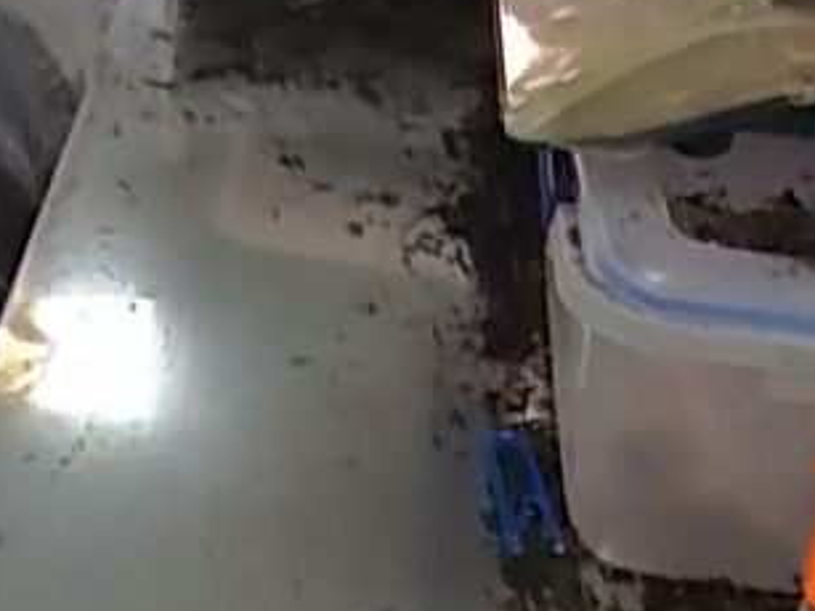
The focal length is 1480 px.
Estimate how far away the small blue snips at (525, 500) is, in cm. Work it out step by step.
Opposite edges: (518, 429), (552, 553)
True size: about 6.0 cm
Size in the image = sqrt((552 - 518)^2 + (553 - 429)^2) = 129 px
Depth = focal length * true size / size in the image = 1480 * 6.0 / 129 = 68.8 cm
